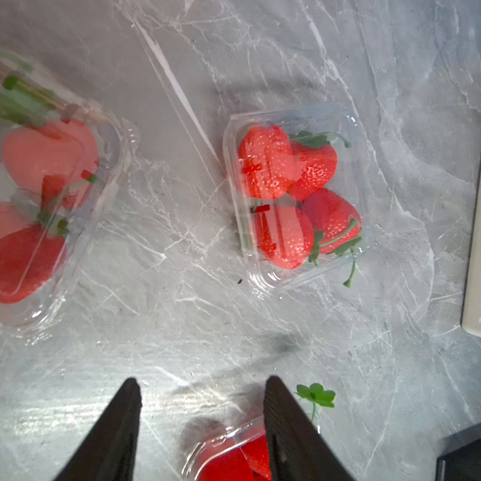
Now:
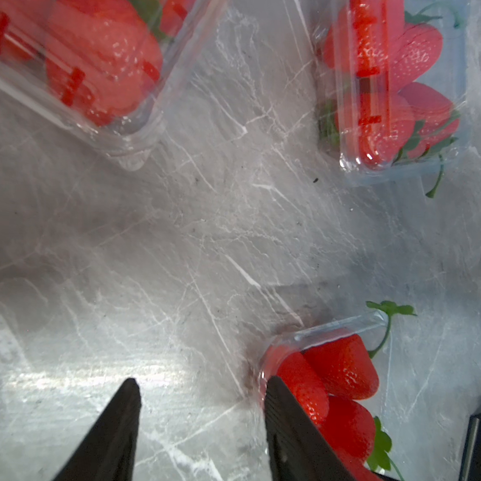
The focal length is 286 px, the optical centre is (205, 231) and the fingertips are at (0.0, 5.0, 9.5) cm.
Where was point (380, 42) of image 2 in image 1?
[269, 179]
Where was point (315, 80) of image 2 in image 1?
[229, 197]
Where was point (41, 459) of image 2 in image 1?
out of view
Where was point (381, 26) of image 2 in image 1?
[266, 168]
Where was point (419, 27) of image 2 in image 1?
[312, 152]
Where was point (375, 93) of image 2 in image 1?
[270, 223]
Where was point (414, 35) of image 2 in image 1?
[309, 159]
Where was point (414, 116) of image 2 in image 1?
[314, 230]
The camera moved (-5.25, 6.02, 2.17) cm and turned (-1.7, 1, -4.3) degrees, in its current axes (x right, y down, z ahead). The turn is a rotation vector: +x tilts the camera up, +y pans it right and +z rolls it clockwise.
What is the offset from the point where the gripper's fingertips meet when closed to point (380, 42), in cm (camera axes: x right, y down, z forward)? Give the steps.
In image 1: (269, 179)
Lens distortion: small
Corrected for the turn = (269, 179) rotated by (1.7, -1, 4.3) degrees = (268, 175)
Shift in y = 175 - 42 = 133 px
Pixels from centre = 175 - 231 = -56 px
Depth = (focal length * move down - pixels from centre * move ahead) / shift = (286 * 6.02 - (-56) * 2.17) / 133 = (1721.72 - (-121.52)) / 133 = 1843.24 / 133 = 13.9 cm
Right of the camera ~ 8.6 cm
Down from the camera ~ -8.7 cm
Offset = (right, down, depth) - fingertips = (8.6, -8.7, 13.9) - (0.0, 5.0, 9.5) = (8.6, -13.7, 4.4) cm
Between the fingers? no
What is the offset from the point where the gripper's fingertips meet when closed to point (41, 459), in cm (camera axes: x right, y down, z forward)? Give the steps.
In image 1: out of view, so can't triangulate
Depth by eye ~ 13.2 cm
Right of the camera ~ -7.6 cm
Down from the camera ~ 9.9 cm
Offset = (right, down, depth) - fingertips = (-7.6, 9.9, 13.2) - (0.0, 5.0, 9.5) = (-7.6, 4.9, 3.7) cm
Between the fingers? no
